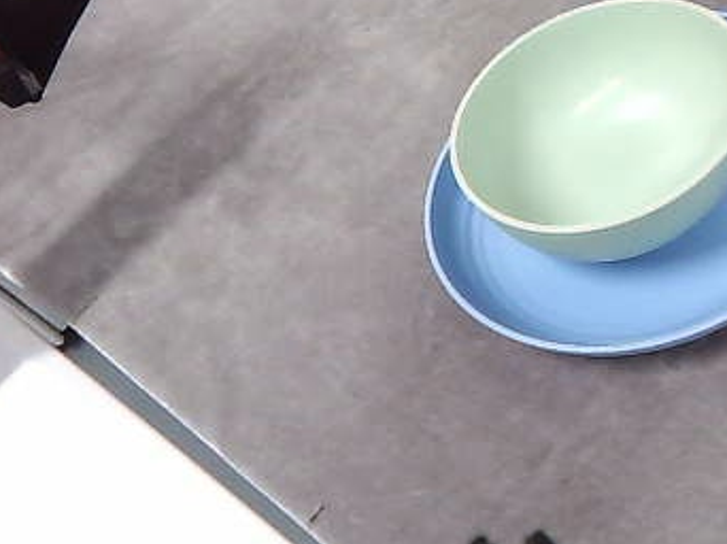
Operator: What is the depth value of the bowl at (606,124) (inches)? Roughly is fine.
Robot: Somewhere near 18 inches.
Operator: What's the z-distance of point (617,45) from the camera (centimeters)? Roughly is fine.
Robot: Maybe 45 centimeters.
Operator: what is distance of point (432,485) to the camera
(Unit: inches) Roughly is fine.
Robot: Roughly 16 inches from the viewpoint.
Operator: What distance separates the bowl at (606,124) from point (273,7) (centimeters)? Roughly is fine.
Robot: 30 centimeters or so.
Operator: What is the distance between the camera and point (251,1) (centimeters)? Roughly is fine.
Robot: It's roughly 69 centimeters from the lens.
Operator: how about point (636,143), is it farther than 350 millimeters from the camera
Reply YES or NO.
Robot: YES.
